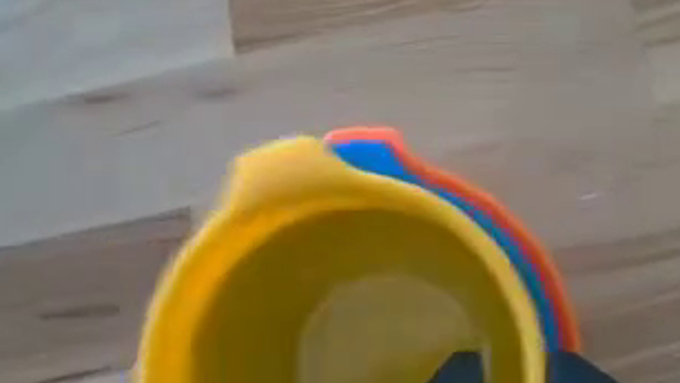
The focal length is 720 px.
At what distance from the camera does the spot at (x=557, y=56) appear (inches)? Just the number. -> 8.1
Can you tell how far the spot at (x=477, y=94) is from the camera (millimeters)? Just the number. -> 208
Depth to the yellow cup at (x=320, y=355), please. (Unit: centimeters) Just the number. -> 16.7
